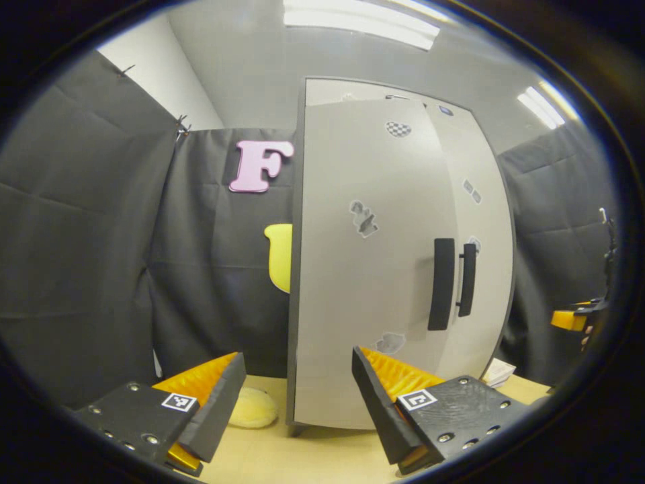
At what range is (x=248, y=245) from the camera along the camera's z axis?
59.8cm

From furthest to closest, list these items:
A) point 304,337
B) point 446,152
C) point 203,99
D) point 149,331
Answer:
point 203,99, point 149,331, point 446,152, point 304,337

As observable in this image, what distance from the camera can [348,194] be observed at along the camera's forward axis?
0.232 m

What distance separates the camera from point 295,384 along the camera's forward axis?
7.83 inches

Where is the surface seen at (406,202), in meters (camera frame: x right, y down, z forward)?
(0.098, -0.051, 0.231)

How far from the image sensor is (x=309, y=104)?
0.832 feet

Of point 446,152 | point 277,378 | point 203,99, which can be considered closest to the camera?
point 446,152

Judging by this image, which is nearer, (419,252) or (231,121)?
(419,252)

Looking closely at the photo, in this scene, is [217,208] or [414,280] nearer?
[414,280]

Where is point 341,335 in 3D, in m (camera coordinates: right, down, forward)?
(0.023, 0.112, 0.210)

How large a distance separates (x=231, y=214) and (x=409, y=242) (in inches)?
21.35

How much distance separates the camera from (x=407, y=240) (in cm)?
22.5

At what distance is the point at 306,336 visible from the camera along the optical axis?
20.7 centimetres

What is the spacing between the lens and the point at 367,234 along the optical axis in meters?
0.226

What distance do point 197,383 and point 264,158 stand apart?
724mm

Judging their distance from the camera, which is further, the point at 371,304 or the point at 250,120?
the point at 250,120

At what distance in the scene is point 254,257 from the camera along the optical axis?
0.597 metres

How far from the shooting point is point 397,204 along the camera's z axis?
9.09 inches

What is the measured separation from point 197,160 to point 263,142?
0.811 feet

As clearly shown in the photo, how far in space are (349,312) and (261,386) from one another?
69.4 centimetres

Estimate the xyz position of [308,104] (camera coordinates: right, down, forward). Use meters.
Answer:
(-0.013, -0.228, 0.254)

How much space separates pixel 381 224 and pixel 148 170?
2.674 ft

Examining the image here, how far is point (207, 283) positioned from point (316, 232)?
0.496 metres
